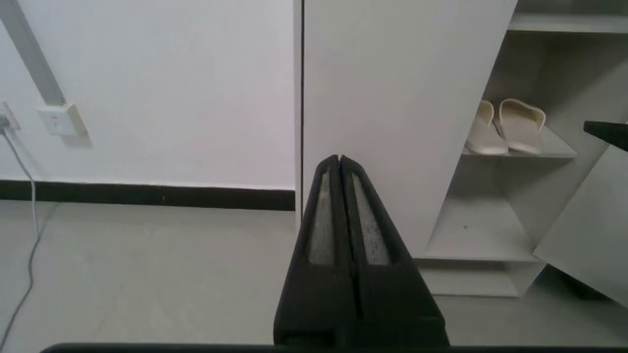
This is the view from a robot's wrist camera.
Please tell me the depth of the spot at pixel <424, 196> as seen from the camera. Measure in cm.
58.8
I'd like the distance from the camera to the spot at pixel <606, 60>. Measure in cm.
54.8
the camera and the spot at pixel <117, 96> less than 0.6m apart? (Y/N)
N
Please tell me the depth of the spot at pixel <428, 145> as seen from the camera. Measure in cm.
52.1
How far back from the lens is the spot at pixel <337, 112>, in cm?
48.7
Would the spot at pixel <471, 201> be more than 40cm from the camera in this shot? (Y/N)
Y
